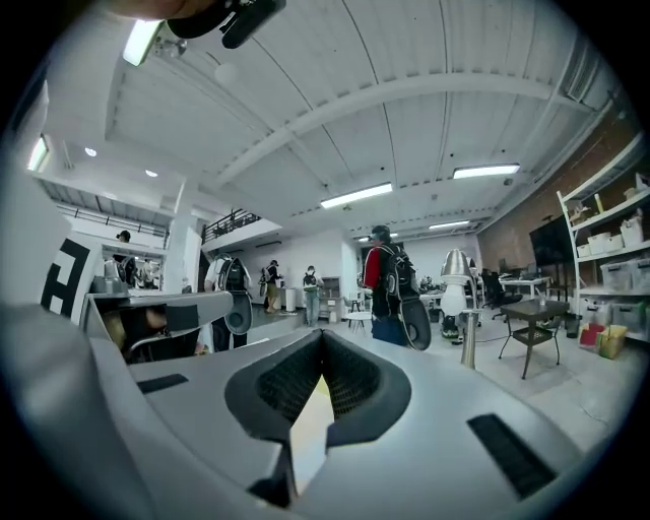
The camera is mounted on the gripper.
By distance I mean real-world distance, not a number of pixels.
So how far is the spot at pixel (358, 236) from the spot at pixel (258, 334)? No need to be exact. About 4.1 m
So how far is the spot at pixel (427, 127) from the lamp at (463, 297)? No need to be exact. About 2.3 m
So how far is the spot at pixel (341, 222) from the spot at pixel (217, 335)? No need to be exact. About 3.9 m
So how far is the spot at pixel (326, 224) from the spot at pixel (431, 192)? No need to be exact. About 2.9 m
